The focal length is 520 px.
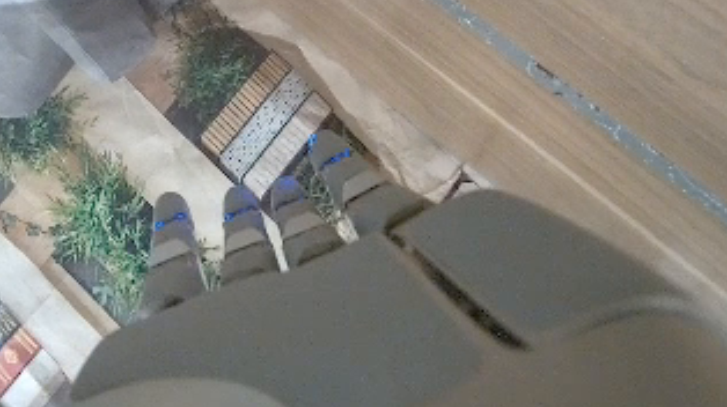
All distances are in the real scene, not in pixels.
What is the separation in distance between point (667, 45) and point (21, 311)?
0.558 metres

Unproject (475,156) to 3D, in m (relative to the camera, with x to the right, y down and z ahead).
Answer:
(0.099, -0.044, 0.539)

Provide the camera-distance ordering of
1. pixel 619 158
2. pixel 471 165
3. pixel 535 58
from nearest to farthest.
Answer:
pixel 535 58 → pixel 619 158 → pixel 471 165

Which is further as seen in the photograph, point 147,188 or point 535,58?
point 147,188

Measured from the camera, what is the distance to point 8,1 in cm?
49.4

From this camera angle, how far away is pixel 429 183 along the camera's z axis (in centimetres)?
58.5

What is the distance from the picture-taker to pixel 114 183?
1.623 feet

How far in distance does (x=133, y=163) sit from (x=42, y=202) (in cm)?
10.5

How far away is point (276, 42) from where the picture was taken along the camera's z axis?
53.7 cm

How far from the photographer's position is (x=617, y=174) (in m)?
0.377

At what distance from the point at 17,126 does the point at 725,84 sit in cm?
54.0

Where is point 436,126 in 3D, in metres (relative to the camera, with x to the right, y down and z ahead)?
(0.064, -0.070, 0.530)

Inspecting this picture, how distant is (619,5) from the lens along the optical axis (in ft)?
0.754

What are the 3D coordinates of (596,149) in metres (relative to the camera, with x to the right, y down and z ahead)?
(0.134, -0.033, 0.362)

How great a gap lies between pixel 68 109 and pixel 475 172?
0.428 meters

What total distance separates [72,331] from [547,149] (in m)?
0.464

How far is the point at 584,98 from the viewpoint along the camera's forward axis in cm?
31.3

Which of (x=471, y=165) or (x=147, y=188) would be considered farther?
(x=471, y=165)

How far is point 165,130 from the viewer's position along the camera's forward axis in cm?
50.1

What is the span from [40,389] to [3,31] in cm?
36.2

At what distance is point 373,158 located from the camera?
1.851ft

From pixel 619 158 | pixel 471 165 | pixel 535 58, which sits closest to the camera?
pixel 535 58
